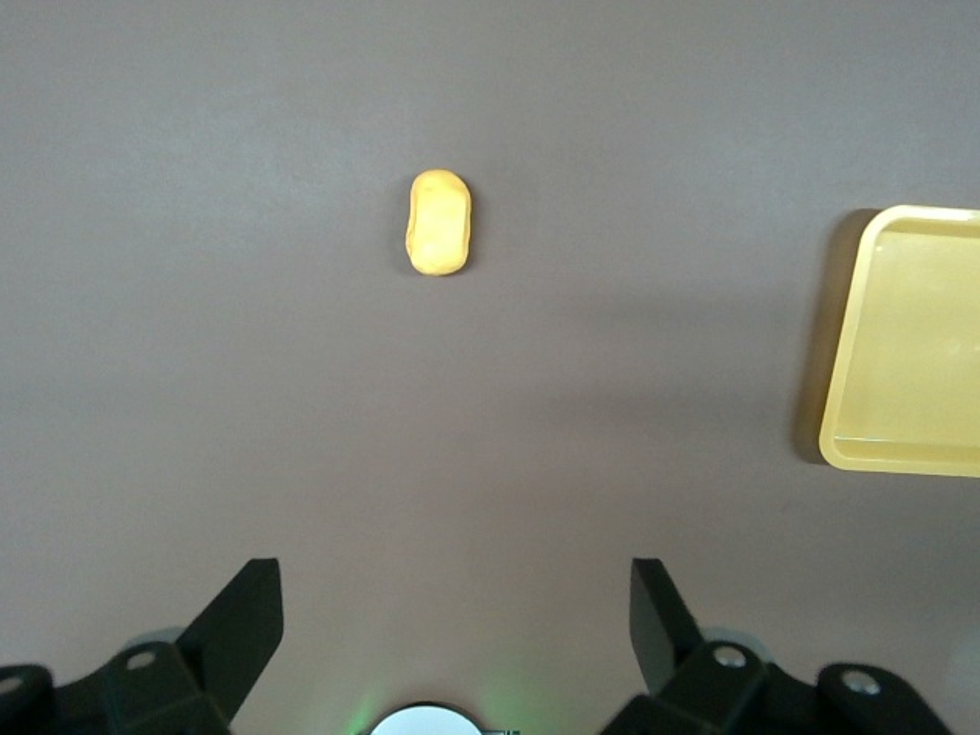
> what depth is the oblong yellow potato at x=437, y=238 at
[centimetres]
It's roughly 52.1 cm from the lens.
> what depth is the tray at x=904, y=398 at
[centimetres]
It's roughly 60.7 cm from the lens.
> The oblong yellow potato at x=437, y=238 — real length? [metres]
It comes to about 0.090 m.
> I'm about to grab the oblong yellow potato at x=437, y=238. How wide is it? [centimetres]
Roughly 5.3 cm.
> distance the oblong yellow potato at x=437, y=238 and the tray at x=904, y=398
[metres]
About 0.502 m.
